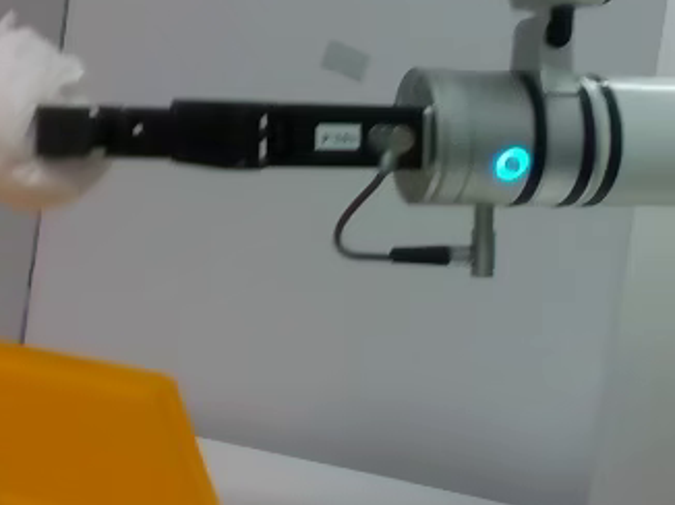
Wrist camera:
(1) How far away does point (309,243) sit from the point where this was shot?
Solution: 851 millimetres
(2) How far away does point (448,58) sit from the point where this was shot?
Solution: 818 millimetres
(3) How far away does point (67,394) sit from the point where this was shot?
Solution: 518 millimetres
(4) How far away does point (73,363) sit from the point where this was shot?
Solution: 522 millimetres
